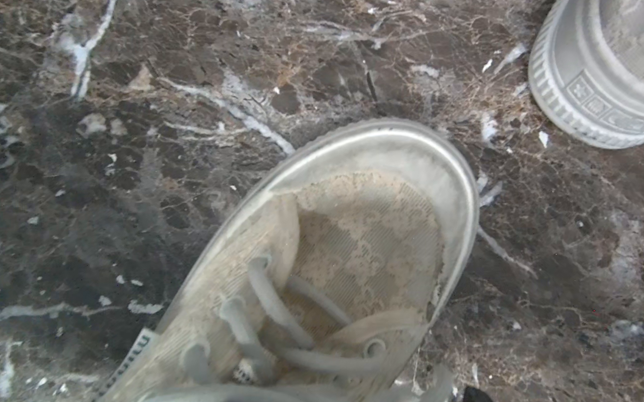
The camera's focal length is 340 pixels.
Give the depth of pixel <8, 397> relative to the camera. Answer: 18.8 centimeters, roughly.
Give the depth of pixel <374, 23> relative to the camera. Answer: 19.8 centimeters, roughly.
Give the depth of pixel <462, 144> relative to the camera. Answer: 18.3 centimeters, roughly.
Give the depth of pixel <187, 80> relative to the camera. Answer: 20.5 centimeters, roughly.
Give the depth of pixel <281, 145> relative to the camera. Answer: 19.3 centimeters, roughly.
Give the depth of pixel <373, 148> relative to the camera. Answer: 13.4 centimeters, roughly.
